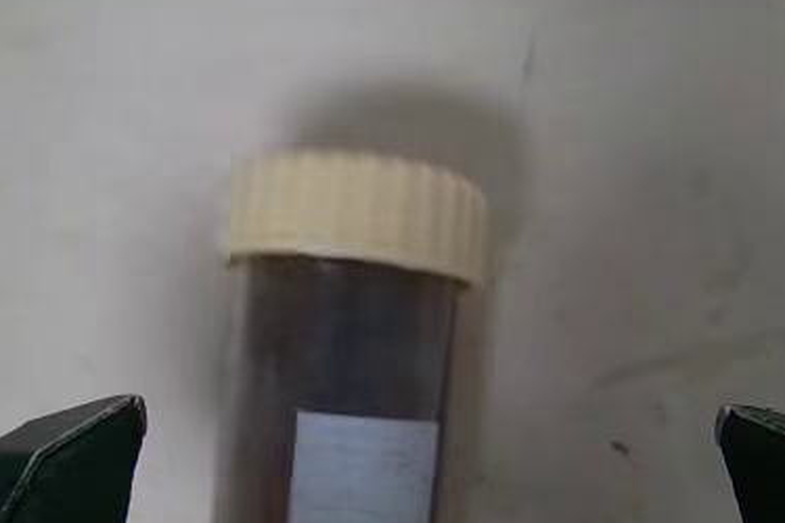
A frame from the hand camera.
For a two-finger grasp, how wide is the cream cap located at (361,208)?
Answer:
1.3 centimetres
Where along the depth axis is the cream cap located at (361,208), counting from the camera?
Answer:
10.1 centimetres
